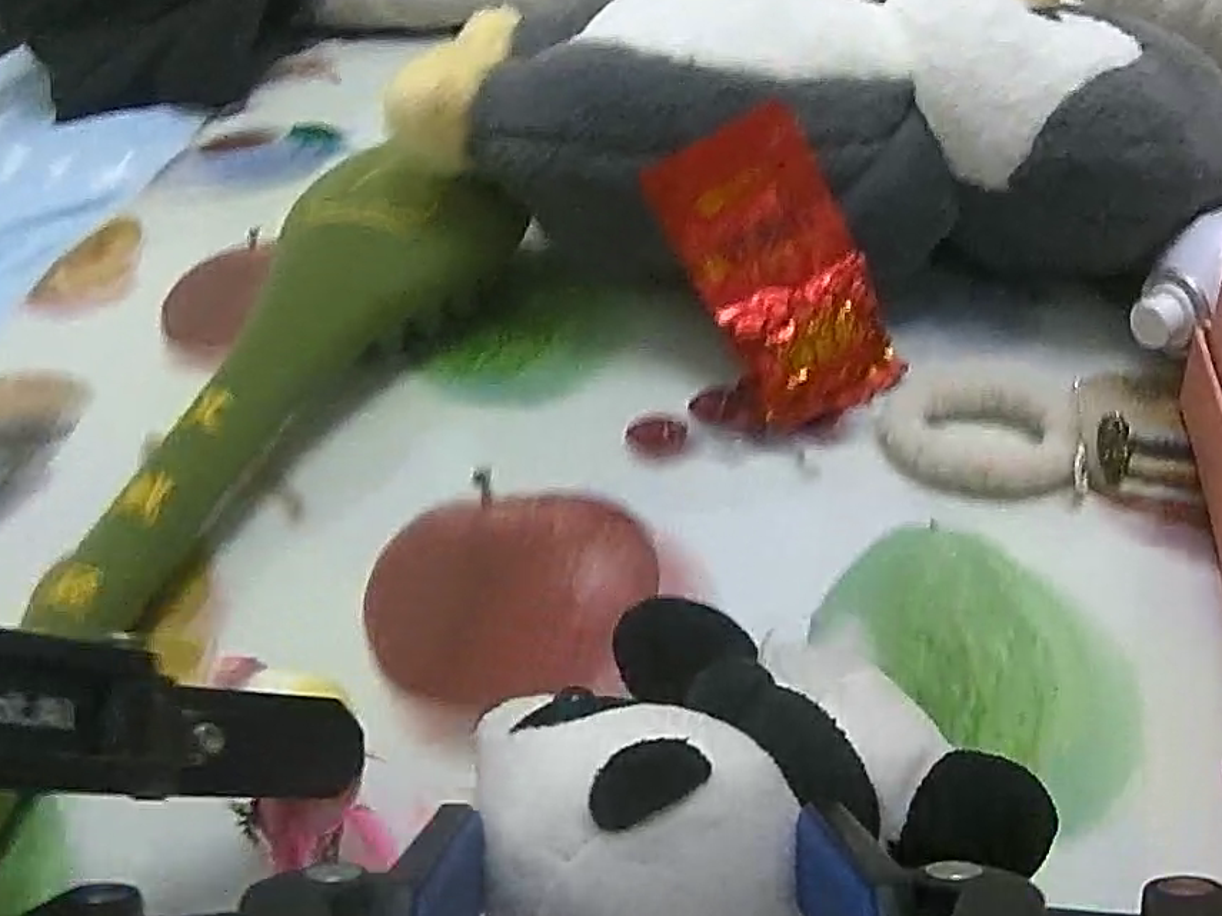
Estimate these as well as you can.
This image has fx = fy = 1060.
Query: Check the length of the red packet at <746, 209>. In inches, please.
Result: 4.0 inches
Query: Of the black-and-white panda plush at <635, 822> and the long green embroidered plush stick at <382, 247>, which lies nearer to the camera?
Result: the black-and-white panda plush
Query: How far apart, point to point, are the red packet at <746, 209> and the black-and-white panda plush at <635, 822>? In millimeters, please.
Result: 255 millimeters
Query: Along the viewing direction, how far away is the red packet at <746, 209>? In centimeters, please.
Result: 33.1 centimeters
